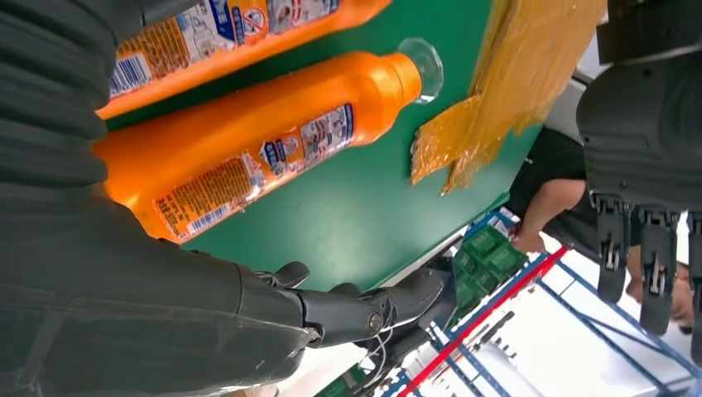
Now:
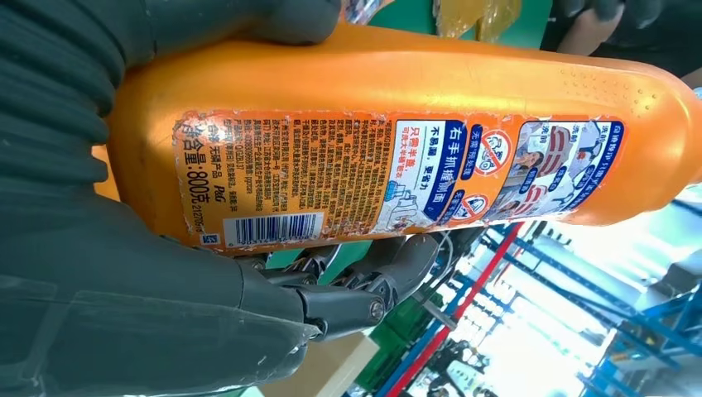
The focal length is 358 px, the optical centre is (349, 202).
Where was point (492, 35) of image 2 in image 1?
[465, 174]
